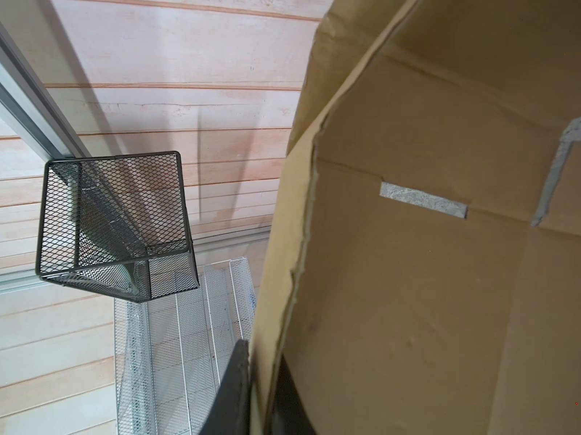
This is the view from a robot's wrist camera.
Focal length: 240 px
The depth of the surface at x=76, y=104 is 0.222 meters.
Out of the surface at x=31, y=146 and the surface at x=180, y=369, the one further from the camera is the surface at x=180, y=369.
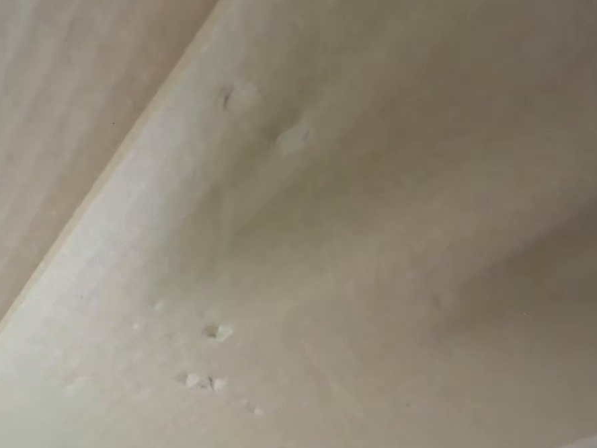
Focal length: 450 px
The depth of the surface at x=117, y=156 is 0.096 meters.
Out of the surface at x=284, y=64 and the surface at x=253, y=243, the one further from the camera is the surface at x=253, y=243.
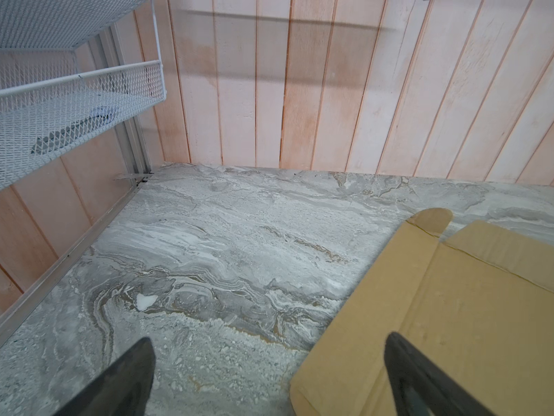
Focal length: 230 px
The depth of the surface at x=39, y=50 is 0.258 meters.
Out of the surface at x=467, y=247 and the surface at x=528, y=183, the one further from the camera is the surface at x=528, y=183.
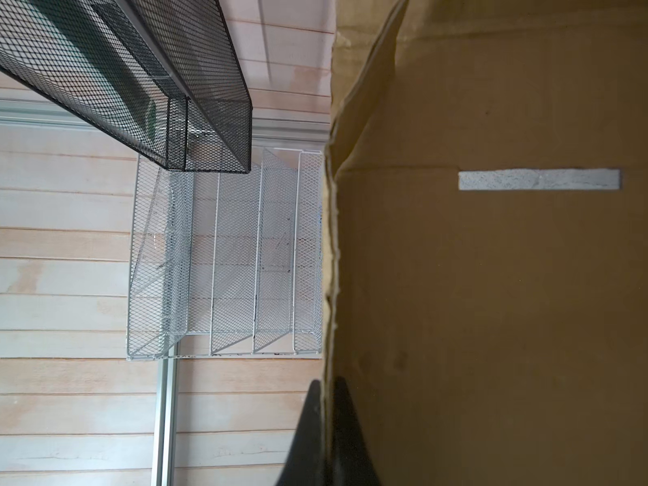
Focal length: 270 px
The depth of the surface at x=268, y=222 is 0.563 meters.
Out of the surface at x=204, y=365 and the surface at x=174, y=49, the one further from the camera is the surface at x=204, y=365.
